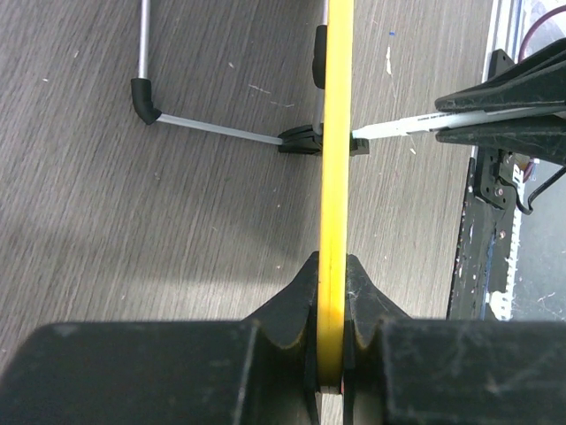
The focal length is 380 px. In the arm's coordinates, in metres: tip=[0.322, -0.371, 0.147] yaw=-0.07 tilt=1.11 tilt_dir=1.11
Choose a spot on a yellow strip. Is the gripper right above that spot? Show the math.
Yellow strip: pixel (333, 220)
Going straight down, the gripper lands at: (215, 258)
Gap right in the picture: about -0.036 m (as if seen from straight overhead; perspective puts the point's pixel right of the landing spot)
Gap up in the picture: about 0.011 m
Picture right, in the arm's axes = (cos(yaw), sin(yaw)) = (cos(-0.07), sin(-0.07)) = (0.998, -0.070)
Picture up, in the arm's axes = (-sin(yaw), cos(yaw)) = (0.070, 0.998)
Move = gap right * picture right + gap up * picture up = -0.036 * (0.998, -0.070) + 0.011 * (0.070, 0.998) = (-0.035, 0.013) m
New position = tip + move = (0.322, -0.371) + (-0.035, 0.013) = (0.287, -0.358) m
Length of the move = sqrt((-0.035)^2 + 0.013^2) = 0.037 m
Lined up (within 0.02 m)? 0.037 >= 0.02, so no
